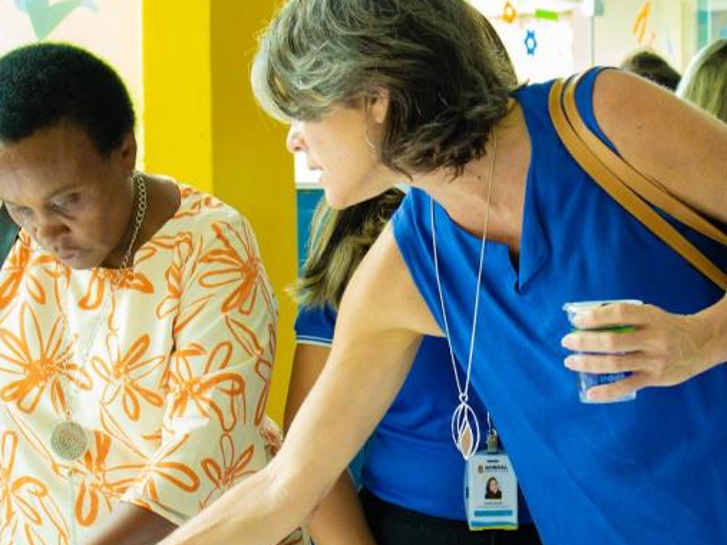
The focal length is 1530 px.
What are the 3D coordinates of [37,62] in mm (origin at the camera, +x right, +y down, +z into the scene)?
(-411, -265, 1980)

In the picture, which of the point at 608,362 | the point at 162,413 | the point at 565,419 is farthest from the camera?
the point at 162,413

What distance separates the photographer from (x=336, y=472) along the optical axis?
71.3 inches

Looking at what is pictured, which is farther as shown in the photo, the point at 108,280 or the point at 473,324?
the point at 108,280

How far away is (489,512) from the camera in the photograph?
6.12 ft

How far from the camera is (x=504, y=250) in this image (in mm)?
1654

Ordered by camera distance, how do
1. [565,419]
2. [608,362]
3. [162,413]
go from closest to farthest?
[608,362], [565,419], [162,413]

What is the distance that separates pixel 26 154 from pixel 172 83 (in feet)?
4.64

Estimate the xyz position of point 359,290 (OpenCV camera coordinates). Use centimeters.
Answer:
(0, 2, 179)

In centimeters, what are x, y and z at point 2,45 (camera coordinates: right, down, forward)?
(-79, -50, 343)

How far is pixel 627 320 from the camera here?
4.53 ft

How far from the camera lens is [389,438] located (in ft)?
7.01

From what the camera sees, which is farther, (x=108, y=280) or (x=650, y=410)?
(x=108, y=280)

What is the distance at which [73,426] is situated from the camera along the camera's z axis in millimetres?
2010

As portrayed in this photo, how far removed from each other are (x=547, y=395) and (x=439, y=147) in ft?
0.96

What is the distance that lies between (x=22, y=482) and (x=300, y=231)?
235 cm

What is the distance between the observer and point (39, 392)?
6.63 feet

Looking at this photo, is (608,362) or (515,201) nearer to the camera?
(608,362)

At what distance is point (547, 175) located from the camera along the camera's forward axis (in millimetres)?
1613

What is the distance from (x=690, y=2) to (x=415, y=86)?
19.5 feet

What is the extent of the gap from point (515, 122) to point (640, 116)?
0.48 feet

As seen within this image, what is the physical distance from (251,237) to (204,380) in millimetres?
238

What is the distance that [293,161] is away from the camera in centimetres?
350
